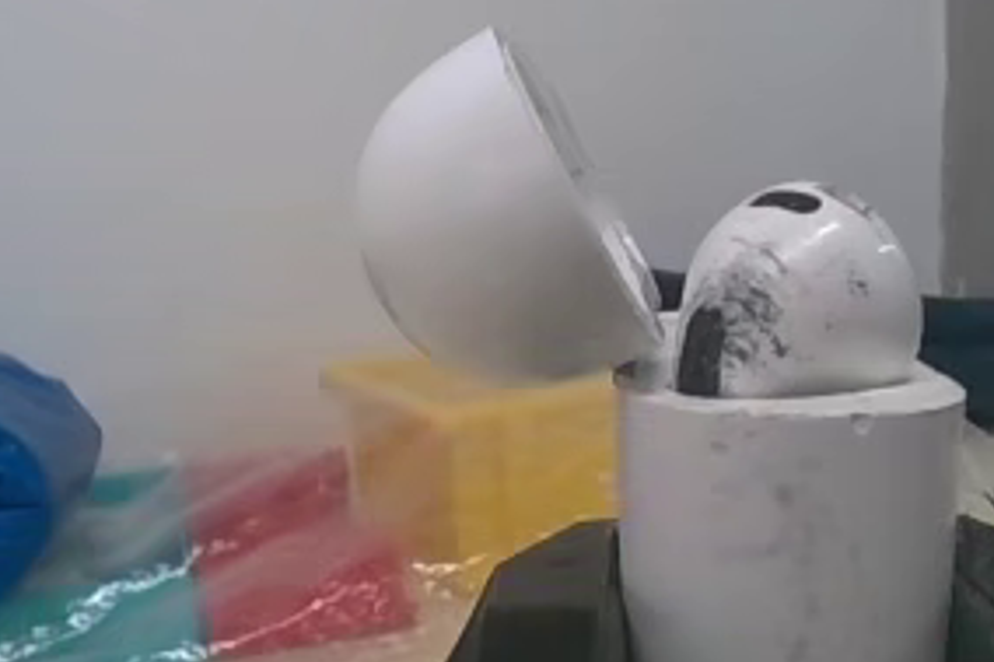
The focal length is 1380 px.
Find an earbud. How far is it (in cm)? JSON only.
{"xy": [799, 306], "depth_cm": 7.8}
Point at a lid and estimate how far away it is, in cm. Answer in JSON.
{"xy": [502, 267], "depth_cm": 8.0}
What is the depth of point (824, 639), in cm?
7.8
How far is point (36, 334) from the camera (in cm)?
59.9
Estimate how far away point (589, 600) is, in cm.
8.1
